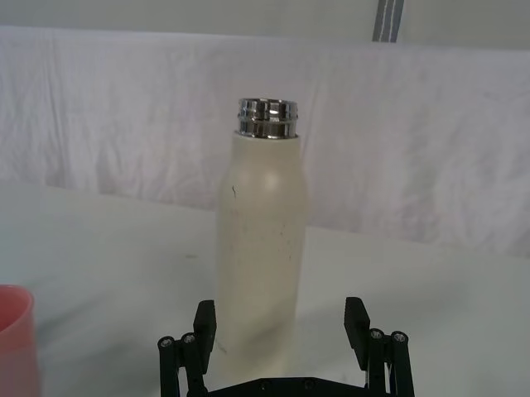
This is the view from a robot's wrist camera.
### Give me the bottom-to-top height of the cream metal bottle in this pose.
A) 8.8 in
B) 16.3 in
A

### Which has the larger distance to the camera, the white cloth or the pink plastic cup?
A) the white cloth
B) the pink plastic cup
A

